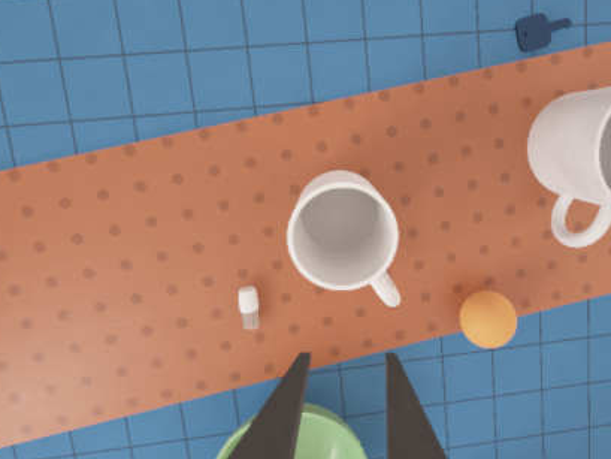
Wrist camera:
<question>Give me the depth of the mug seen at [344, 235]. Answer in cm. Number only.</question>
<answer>35.7</answer>
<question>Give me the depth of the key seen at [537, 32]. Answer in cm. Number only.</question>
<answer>31.6</answer>
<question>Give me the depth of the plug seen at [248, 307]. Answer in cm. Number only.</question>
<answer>36.4</answer>
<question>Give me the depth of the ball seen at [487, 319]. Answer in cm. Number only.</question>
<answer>32.6</answer>
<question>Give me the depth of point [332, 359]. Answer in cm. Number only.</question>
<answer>38.6</answer>
